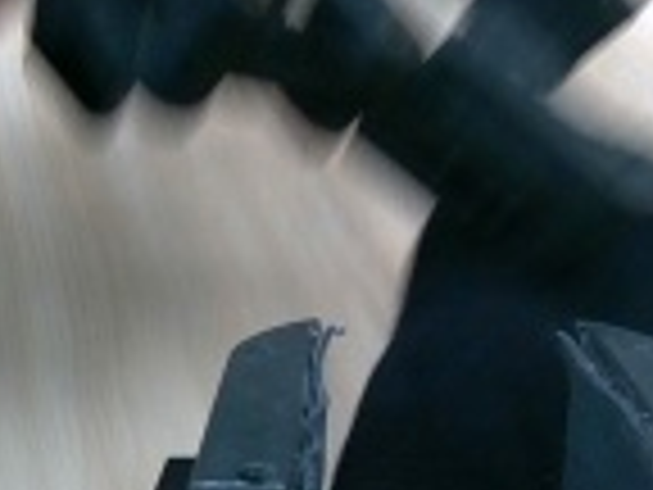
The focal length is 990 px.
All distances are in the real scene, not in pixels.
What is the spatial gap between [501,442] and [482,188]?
0.03m

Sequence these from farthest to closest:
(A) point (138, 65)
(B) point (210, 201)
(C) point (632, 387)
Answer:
(B) point (210, 201) → (A) point (138, 65) → (C) point (632, 387)

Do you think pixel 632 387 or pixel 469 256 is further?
pixel 469 256

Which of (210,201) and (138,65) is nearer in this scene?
(138,65)

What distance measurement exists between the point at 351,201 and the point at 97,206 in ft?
0.20

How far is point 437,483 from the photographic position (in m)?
0.10

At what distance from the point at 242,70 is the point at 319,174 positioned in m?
0.11

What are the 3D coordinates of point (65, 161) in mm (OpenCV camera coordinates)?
(-64, -20, 247)

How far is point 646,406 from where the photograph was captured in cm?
8.3

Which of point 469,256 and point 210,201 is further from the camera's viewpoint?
point 210,201

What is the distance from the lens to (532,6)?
0.18m

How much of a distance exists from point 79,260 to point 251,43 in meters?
0.12

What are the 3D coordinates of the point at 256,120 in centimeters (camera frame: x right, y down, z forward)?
(-1.7, -3.0, 24.8)

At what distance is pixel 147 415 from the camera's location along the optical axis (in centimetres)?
18.7

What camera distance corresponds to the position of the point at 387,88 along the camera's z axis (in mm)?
124

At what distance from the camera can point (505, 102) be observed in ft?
0.35

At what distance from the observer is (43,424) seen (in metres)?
0.19

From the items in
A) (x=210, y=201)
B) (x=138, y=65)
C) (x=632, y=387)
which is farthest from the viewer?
(x=210, y=201)

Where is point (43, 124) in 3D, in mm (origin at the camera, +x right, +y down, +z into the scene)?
(-72, -30, 259)

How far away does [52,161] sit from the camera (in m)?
0.25

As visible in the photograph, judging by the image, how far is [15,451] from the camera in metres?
0.19

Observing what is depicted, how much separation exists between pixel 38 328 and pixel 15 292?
0.01m

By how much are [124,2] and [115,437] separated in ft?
0.31
